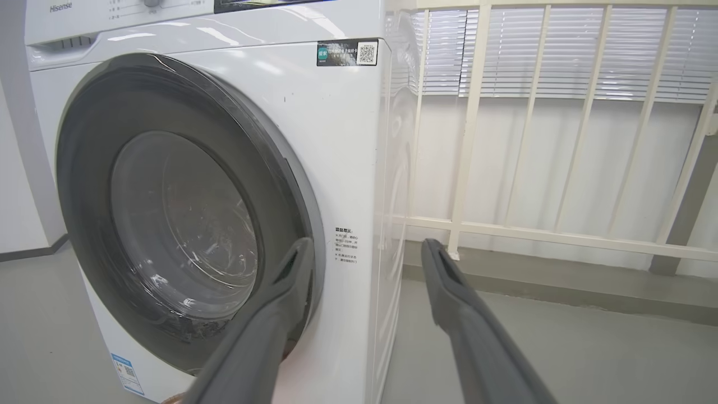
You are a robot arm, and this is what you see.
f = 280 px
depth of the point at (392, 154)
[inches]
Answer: 15.4 in
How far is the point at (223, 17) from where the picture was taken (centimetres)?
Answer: 31.6 cm
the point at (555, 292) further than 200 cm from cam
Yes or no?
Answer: no
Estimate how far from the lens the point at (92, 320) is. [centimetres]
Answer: 85.1 cm
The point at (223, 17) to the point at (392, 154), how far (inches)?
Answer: 10.5 in
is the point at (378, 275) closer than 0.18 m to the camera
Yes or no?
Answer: no
